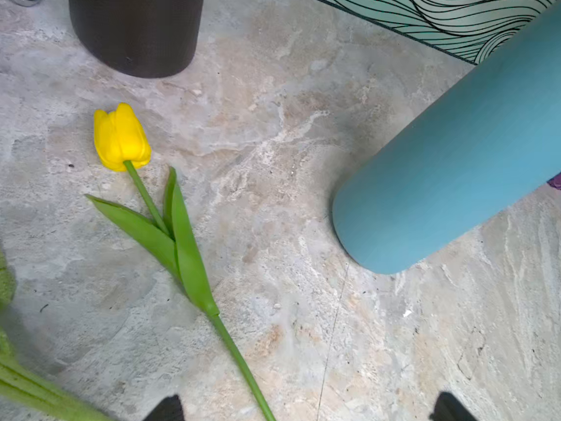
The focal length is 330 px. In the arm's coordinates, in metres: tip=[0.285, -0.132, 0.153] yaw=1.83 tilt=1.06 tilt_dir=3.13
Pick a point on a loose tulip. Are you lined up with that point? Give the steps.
Loose tulip: pixel (122, 137)
Where the gripper would land, going straight down: (206, 415)
Gap right in the image ≈ -0.090 m
Gap up in the image ≈ 0.163 m
Image right, in the arm's axes = (cos(yaw), sin(yaw)) = (cos(1.83), sin(1.83)) = (-0.256, 0.967)
Image up, in the arm's axes = (-sin(yaw), cos(yaw)) = (-0.967, -0.256)
Move = gap right × image right + gap up × image up = -0.090 × (-0.256, 0.967) + 0.163 × (-0.967, -0.256) = (-0.135, -0.129) m
Target = tip + move = (0.285, -0.132) + (-0.135, -0.129) = (0.150, -0.261) m
Distance to move = √((-0.135)² + (-0.129)²) = 0.187 m
Lined up (within 0.02 m)? 0.187 ≥ 0.02, so no
